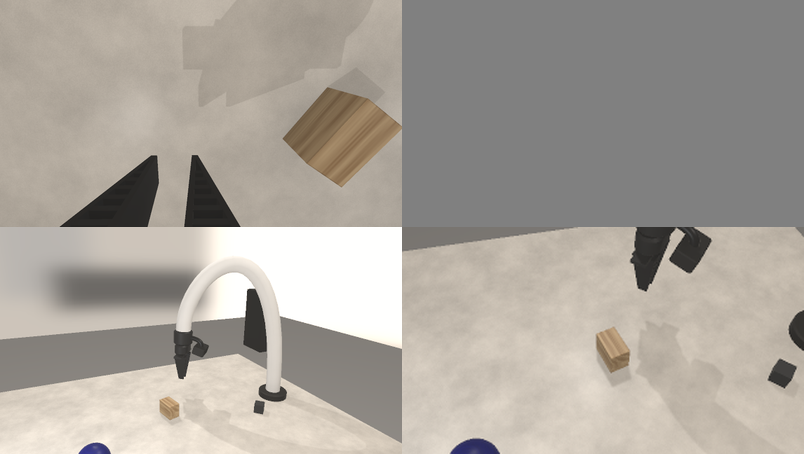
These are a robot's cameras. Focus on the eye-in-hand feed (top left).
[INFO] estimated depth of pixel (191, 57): 152 mm
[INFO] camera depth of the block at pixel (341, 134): 127 mm
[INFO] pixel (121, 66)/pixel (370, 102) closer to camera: pixel (370, 102)
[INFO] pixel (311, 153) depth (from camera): 135 mm
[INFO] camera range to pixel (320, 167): 134 mm
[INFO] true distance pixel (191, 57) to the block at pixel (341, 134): 110 mm
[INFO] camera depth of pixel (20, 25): 143 mm
